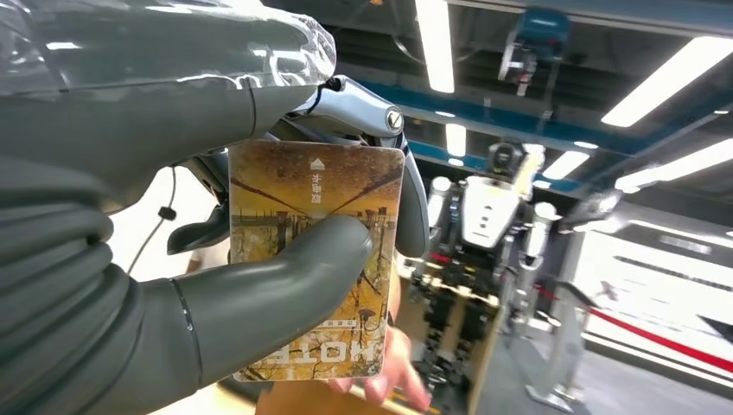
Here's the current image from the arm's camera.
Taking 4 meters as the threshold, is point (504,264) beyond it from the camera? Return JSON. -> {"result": false}
